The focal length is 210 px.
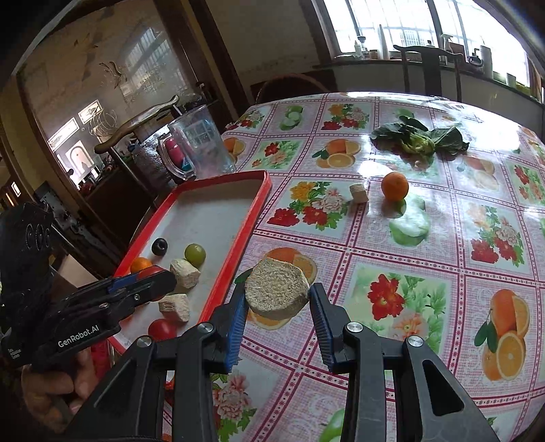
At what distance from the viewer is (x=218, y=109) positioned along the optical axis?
4.541 ft

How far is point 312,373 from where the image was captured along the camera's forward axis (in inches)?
5.45

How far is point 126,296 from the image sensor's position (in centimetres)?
11.5

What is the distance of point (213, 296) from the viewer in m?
0.184

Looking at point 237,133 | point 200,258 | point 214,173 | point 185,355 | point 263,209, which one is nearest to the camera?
point 185,355

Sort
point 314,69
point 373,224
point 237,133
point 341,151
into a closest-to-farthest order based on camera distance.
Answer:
1. point 373,224
2. point 341,151
3. point 237,133
4. point 314,69

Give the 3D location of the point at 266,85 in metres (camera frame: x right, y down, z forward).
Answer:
(-0.096, -1.315, 1.514)

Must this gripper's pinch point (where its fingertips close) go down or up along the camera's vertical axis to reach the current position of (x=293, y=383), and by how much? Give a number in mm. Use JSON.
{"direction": "down", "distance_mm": 83}

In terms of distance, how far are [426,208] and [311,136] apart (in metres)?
0.267

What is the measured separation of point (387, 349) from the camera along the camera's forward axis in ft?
0.219

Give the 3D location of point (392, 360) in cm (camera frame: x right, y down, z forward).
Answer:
(4.5, 5.0, 6.2)

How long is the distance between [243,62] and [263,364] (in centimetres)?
203.5

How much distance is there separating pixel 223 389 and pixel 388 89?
1.677 metres

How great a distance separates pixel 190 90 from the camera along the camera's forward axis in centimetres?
121.5

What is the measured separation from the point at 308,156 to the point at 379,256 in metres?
0.234

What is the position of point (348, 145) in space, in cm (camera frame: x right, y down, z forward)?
(12.5, -15.6, 33.3)

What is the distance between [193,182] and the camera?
0.367 m

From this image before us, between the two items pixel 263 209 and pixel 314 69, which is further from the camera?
pixel 314 69

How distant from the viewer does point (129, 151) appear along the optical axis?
100.5 centimetres

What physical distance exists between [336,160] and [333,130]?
97 millimetres

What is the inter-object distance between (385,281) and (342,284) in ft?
0.135

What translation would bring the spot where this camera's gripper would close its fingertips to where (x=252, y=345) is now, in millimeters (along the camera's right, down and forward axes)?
(-23, 63, 40)

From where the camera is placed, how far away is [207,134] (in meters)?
0.326

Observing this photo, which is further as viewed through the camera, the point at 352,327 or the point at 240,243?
the point at 240,243

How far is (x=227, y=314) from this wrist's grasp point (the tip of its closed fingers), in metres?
0.046

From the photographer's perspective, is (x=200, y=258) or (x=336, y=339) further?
(x=200, y=258)

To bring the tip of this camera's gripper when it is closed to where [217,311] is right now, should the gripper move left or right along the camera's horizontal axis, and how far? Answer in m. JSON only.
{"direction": "left", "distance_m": 0.030}
